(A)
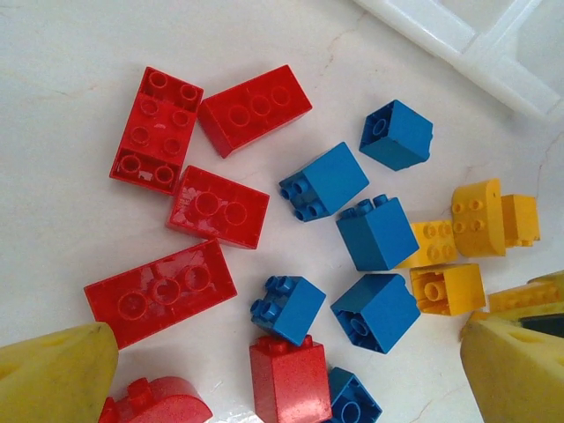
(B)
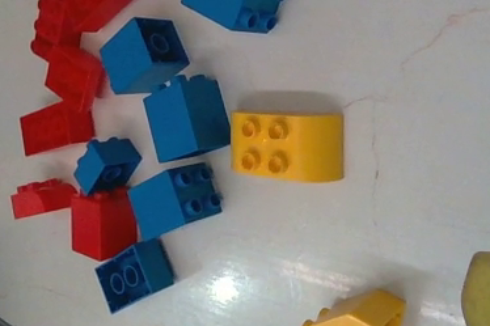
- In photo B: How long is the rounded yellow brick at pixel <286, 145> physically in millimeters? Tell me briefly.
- A ruler laid along the rounded yellow brick at pixel <286, 145> would read about 56 millimetres.
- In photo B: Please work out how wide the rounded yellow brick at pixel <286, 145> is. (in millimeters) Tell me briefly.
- The rounded yellow brick at pixel <286, 145> is approximately 31 millimetres in width.
